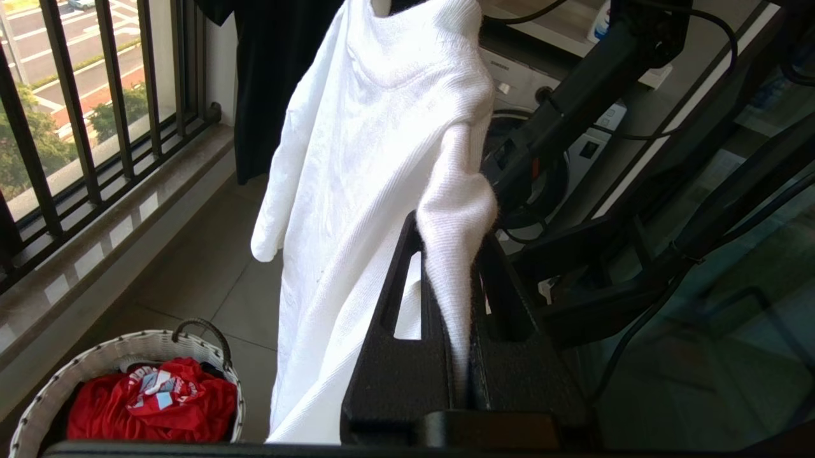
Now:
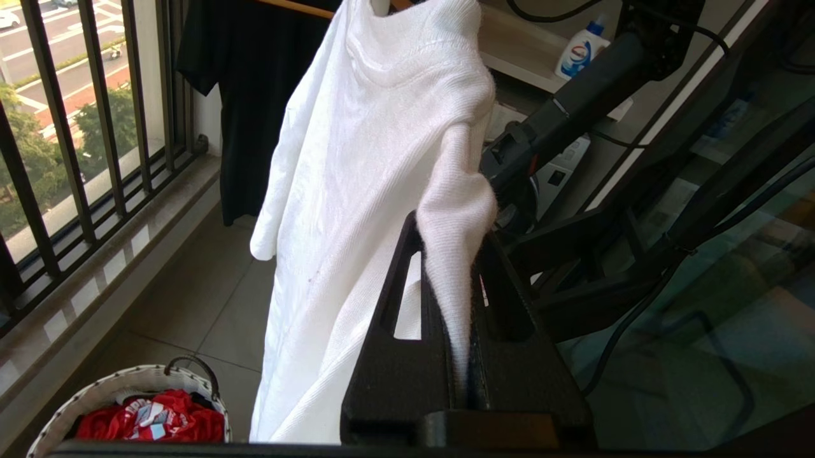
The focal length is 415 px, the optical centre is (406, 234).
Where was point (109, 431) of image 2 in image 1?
[111, 398]
